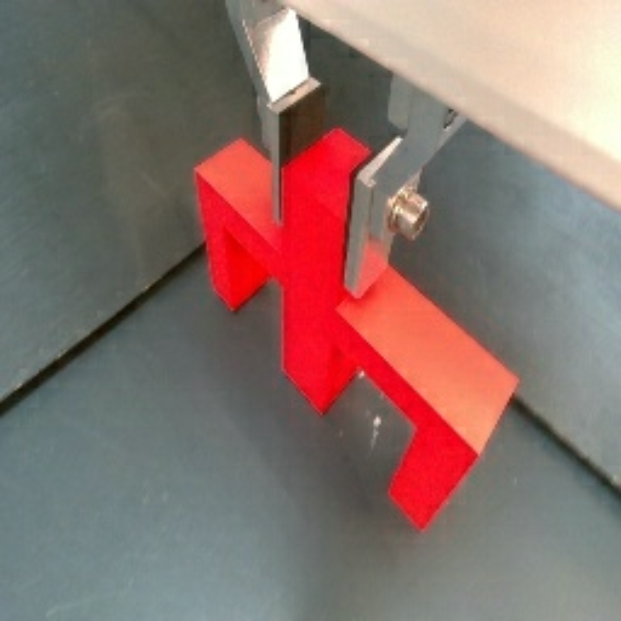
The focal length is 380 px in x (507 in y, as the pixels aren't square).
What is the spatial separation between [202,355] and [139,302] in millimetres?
54

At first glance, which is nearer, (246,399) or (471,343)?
(471,343)

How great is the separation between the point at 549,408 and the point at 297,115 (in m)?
0.167

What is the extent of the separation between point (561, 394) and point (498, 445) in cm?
3.6

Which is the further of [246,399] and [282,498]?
[246,399]

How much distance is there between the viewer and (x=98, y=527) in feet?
0.569

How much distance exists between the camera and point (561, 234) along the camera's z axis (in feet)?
0.636

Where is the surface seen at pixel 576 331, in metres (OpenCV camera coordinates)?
(0.137, 0.007, 0.189)

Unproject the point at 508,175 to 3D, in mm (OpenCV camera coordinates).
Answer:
(113, -57, 208)

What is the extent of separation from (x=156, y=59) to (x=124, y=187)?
6.5 cm

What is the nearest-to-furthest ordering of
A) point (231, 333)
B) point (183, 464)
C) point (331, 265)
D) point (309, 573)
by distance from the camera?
point (331, 265) → point (309, 573) → point (183, 464) → point (231, 333)

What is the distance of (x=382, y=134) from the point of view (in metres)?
0.246

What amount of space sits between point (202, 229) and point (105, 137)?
68mm

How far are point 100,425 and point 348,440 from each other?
12.9 cm

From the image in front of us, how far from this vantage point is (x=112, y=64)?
221 mm

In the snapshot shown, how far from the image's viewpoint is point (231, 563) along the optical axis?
16.8 cm

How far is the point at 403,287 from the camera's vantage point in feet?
0.523

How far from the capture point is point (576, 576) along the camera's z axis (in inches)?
6.62

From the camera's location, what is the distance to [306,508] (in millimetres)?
180

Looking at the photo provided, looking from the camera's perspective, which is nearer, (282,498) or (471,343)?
(471,343)

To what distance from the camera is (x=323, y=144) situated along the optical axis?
148mm

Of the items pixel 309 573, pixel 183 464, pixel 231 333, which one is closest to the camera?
pixel 309 573

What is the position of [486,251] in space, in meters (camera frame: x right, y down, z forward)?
(0.102, -0.026, 0.210)
